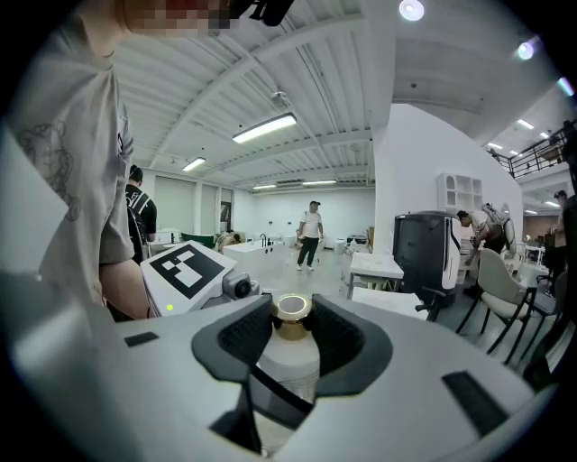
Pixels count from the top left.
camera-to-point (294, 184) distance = 4.8 metres
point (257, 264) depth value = 2.9 metres
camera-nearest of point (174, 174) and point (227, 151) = Point (227, 151)
